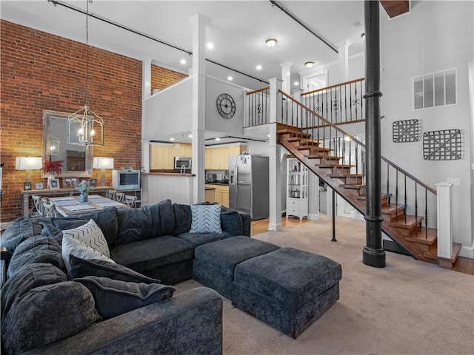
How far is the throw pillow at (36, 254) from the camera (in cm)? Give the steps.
Edges: (7, 269), (64, 262)
True size ~ 35.6 cm
Apparent size = sqrt((64 - 7)**2 + (269 - 262)**2) = 57 px
Focal length ~ 250 px
Depth = focal length * true size / apparent size = 250 * 35.6 / 57 = 156.1 cm
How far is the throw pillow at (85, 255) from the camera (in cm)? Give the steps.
Edges: (64, 264), (117, 264)
True size ~ 34.3 cm
Apparent size = 117 - 64 = 53 px
Depth = focal length * true size / apparent size = 250 * 34.3 / 53 = 161.8 cm
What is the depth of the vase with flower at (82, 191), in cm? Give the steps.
Edges: (82, 179), (87, 201)
True size ~ 36.9 cm
Apparent size = sqrt((87 - 82)**2 + (201 - 179)**2) = 23 px
Depth = focal length * true size / apparent size = 250 * 36.9 / 23 = 401.1 cm
